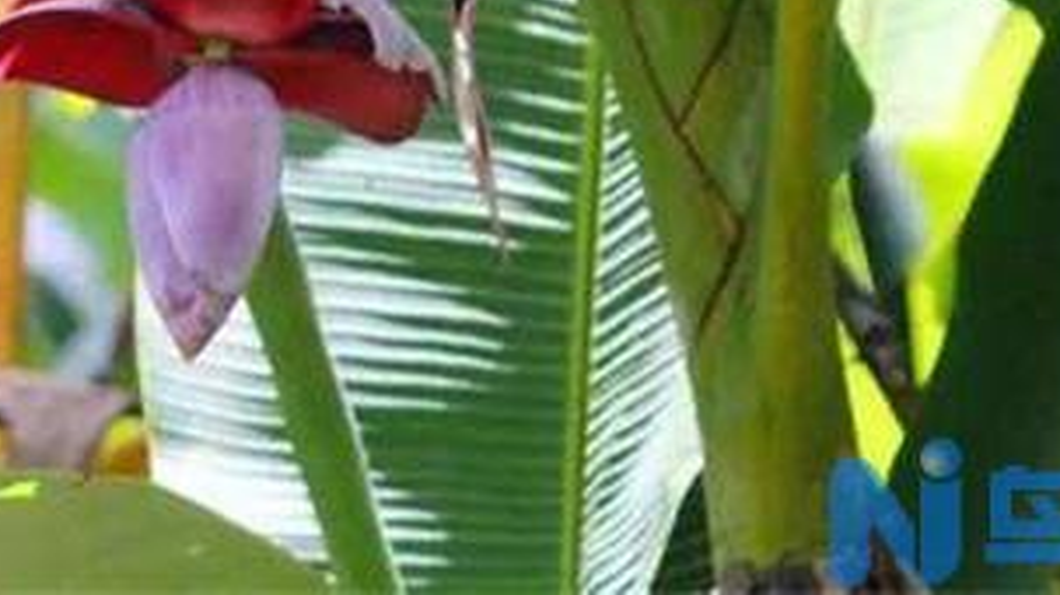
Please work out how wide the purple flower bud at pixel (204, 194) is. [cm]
about 8.2 cm
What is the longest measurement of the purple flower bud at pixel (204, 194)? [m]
about 0.162 m
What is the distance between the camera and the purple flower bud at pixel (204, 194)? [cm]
about 318.1 cm
